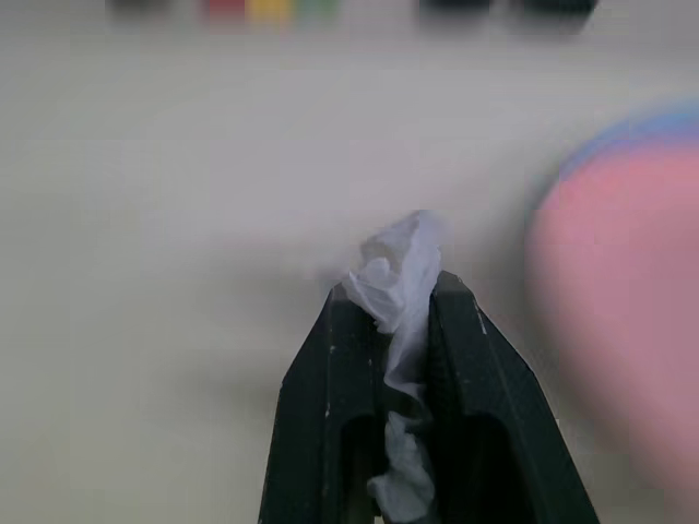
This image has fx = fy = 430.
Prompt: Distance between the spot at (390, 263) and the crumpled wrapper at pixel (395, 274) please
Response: 3 millimeters.

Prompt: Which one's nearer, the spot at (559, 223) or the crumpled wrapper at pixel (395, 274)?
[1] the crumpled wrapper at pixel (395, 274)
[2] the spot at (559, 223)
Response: [1]

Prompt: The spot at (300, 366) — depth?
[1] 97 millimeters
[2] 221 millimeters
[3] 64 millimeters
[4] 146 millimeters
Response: [3]

